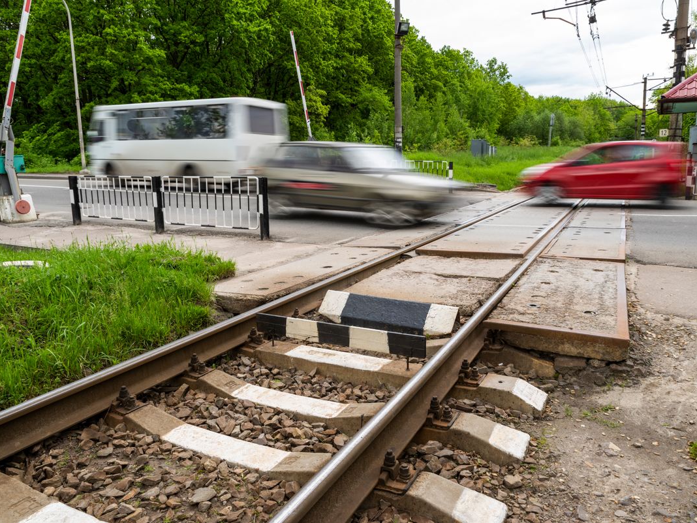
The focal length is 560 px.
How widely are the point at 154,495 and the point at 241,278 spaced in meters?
3.69

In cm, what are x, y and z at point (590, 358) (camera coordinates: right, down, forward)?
(168, 67, 385)

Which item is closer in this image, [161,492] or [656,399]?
[161,492]

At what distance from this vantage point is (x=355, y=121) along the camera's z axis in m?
45.0

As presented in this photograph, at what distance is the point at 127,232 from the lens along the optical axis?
994cm

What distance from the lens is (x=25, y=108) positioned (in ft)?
130

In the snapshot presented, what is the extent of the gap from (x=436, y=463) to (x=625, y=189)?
13240mm

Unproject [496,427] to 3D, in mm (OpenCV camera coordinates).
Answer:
(775, 864, 2903)

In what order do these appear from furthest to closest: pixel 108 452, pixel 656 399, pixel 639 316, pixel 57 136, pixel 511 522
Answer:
pixel 57 136 > pixel 639 316 > pixel 656 399 > pixel 108 452 > pixel 511 522

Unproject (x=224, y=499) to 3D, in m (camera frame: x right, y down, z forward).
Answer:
(-0.52, 1.00, 2.37)

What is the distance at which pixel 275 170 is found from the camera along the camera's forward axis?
1198 centimetres

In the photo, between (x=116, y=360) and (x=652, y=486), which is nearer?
(x=652, y=486)

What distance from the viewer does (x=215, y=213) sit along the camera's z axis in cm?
980

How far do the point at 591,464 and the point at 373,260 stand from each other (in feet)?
14.3

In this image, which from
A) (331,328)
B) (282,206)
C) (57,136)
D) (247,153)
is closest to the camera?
(331,328)

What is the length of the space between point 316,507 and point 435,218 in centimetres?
1067

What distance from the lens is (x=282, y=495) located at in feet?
7.67

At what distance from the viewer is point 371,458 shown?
2532 mm

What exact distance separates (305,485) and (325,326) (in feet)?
6.20

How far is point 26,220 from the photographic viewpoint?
11232 mm

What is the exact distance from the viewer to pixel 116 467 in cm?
263

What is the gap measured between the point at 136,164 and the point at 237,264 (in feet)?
44.7

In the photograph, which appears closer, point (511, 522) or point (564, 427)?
point (511, 522)
